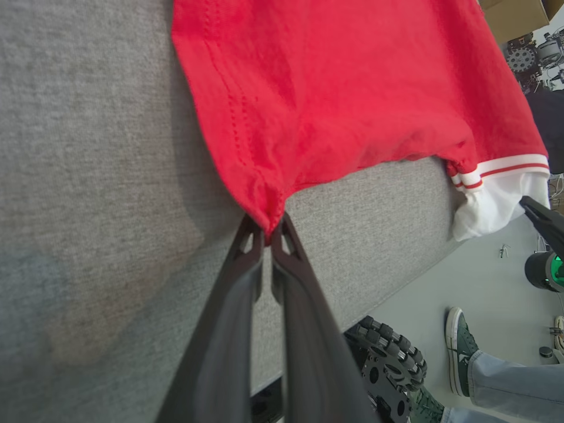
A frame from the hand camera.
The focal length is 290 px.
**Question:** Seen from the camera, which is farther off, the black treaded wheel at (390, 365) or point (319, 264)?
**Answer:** black treaded wheel at (390, 365)

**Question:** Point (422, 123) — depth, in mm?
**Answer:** 187

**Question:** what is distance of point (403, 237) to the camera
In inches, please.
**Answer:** 7.8

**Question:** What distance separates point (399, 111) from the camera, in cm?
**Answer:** 18.1

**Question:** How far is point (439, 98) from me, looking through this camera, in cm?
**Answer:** 22.4

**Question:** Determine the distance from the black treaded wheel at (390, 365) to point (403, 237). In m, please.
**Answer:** 0.322

